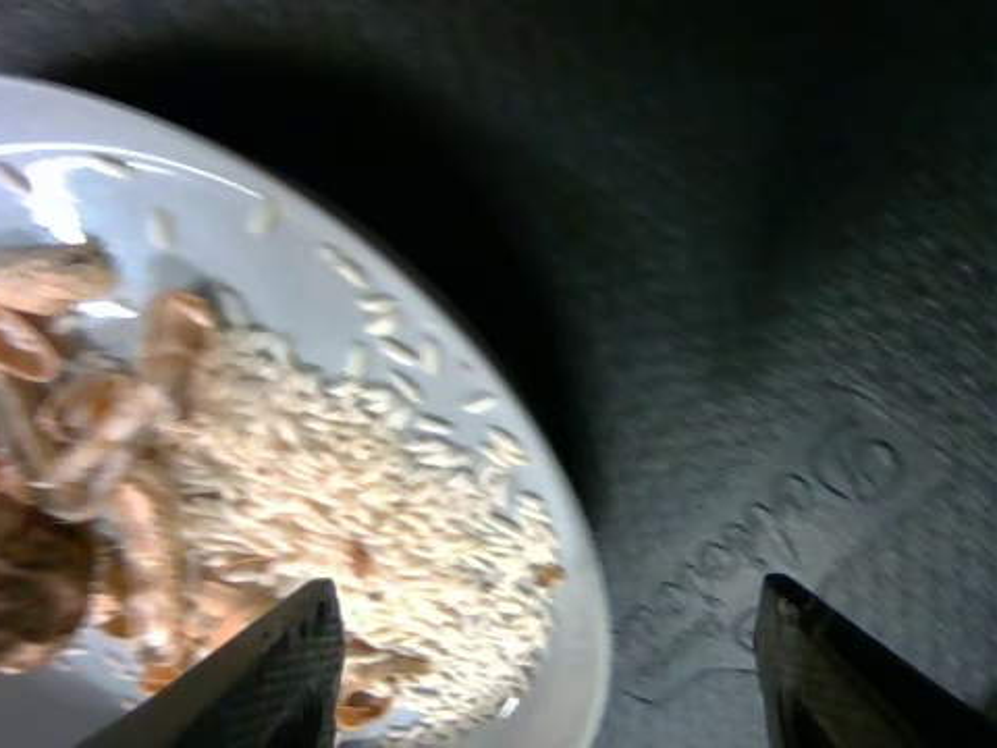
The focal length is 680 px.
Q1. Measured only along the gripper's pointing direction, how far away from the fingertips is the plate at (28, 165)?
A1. around 1.6 inches

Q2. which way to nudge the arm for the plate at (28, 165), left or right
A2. left

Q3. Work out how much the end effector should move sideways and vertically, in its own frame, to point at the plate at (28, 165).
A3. left: 3.3 inches and up: 2.2 inches

